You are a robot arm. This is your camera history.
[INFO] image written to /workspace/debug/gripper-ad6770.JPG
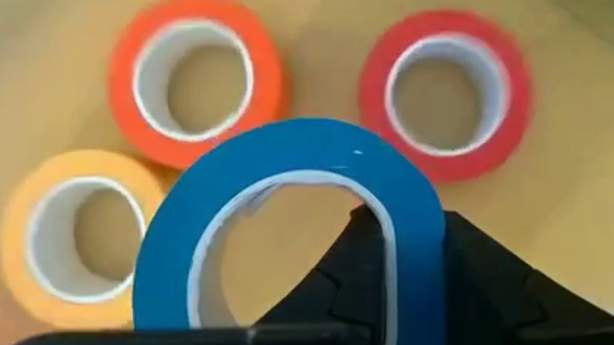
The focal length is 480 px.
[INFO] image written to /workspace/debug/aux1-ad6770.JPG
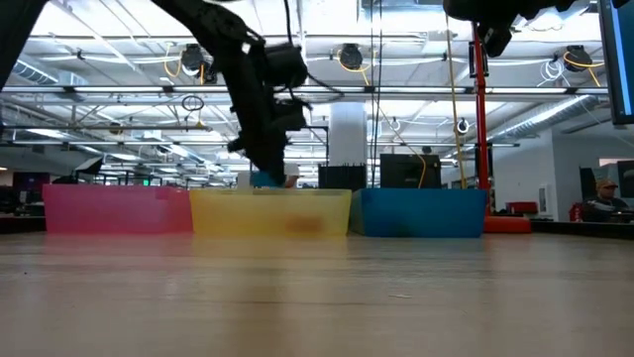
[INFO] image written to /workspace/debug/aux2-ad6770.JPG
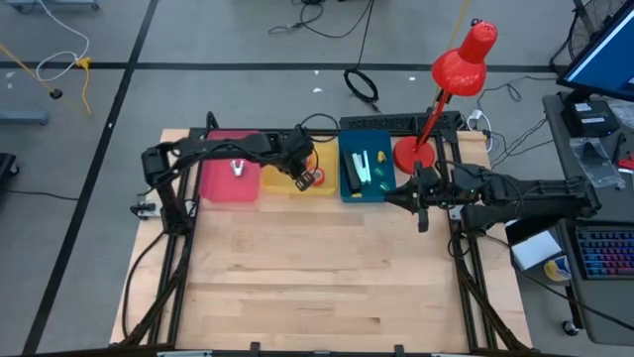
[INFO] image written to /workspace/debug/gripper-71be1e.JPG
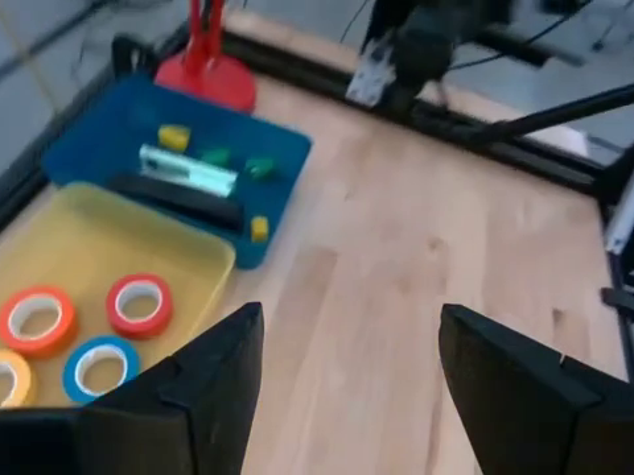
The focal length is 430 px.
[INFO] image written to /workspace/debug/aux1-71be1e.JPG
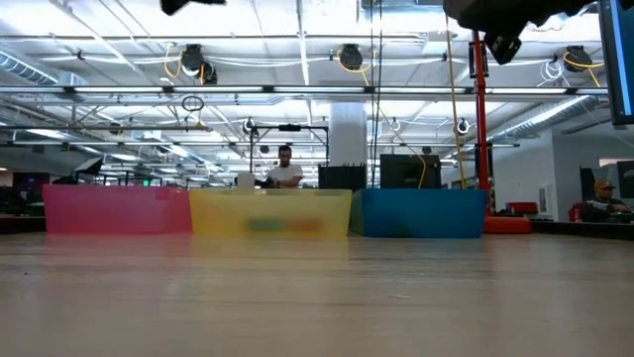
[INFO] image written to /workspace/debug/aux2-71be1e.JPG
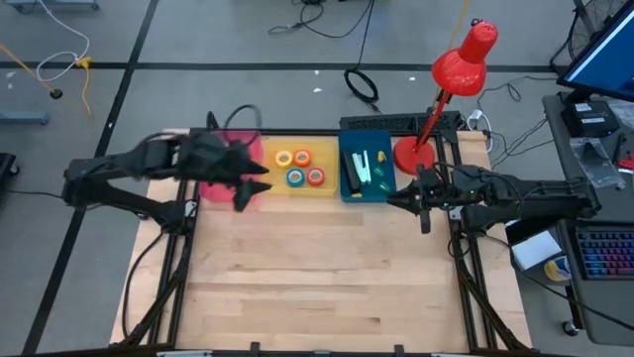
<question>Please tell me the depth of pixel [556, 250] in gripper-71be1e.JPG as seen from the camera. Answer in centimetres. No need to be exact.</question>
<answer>61 centimetres</answer>
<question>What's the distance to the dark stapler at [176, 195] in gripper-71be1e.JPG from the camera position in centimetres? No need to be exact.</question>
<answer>46 centimetres</answer>
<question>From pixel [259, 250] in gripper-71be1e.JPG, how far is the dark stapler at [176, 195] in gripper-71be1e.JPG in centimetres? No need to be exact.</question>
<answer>11 centimetres</answer>
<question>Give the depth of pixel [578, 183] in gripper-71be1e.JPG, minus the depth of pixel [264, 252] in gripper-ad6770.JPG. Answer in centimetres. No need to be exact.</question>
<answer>50 centimetres</answer>
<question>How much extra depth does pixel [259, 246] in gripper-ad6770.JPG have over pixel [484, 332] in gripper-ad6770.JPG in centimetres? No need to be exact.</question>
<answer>13 centimetres</answer>
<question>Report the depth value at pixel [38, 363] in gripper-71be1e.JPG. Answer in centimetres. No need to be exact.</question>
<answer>38 centimetres</answer>
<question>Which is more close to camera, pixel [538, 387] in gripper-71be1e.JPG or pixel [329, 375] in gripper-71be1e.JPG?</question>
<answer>Pixel [538, 387] in gripper-71be1e.JPG</answer>
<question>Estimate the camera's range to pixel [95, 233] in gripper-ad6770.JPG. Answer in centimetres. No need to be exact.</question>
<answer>20 centimetres</answer>
